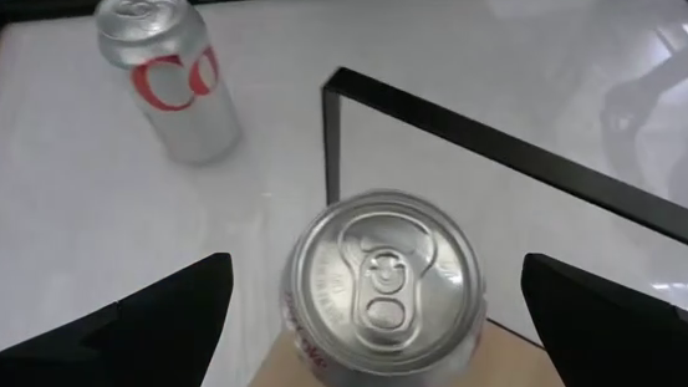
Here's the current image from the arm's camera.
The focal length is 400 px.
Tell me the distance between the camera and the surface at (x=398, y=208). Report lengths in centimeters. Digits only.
12.6
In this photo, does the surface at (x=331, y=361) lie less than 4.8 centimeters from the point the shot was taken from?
No.
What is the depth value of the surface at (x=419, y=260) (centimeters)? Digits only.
11.6
